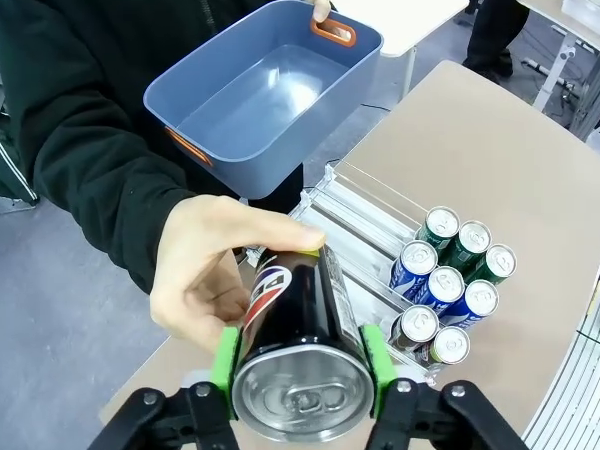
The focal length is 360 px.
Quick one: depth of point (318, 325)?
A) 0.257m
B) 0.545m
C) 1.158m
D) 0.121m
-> D)
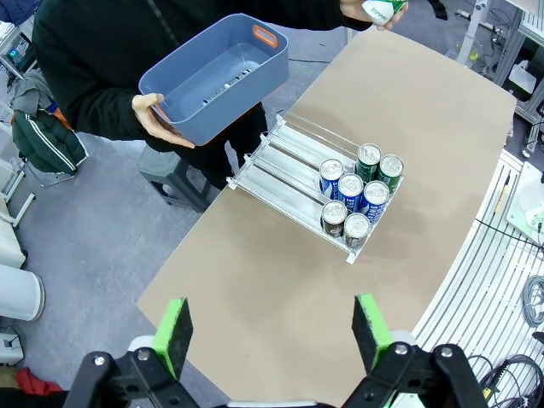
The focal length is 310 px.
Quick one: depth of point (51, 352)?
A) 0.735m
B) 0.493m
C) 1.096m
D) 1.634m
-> D)
